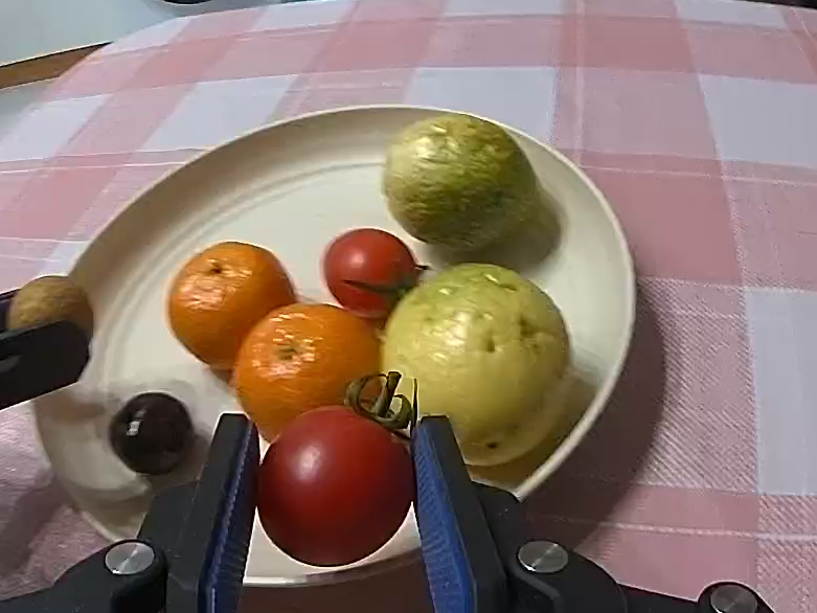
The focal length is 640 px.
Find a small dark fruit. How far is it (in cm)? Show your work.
Pixel: (152, 430)
Opposite edges: (124, 404), (183, 464)
Size in the image = sqrt((183 - 124)^2 + (464 - 404)^2) = 84 px
Real size ≈ 2.5 cm
Distance from the camera = focal length * real size / size in the image = 640 * 2.5 / 84 = 19.0 cm
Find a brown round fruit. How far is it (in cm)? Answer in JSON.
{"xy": [49, 305], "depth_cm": 17.3}
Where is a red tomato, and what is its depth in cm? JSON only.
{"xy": [371, 264], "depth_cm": 20.1}
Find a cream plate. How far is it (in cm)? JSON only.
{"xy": [303, 176], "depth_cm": 27.6}
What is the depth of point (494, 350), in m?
0.141
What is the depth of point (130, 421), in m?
0.180
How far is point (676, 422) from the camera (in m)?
0.164
